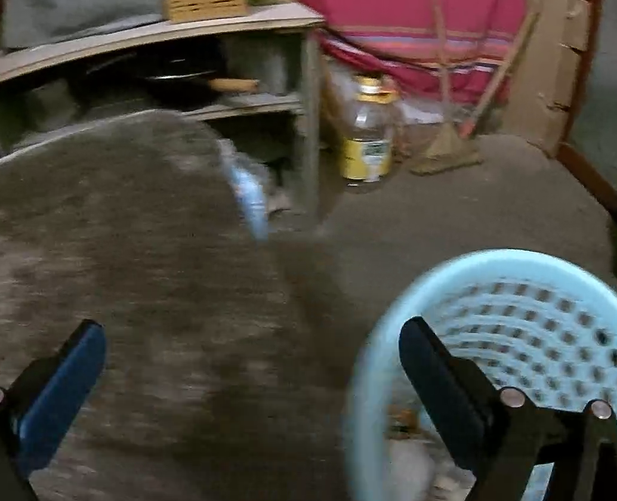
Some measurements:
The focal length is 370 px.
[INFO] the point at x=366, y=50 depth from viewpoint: 1060 millimetres.
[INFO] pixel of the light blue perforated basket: x=518, y=276
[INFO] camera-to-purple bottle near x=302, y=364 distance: Not found.
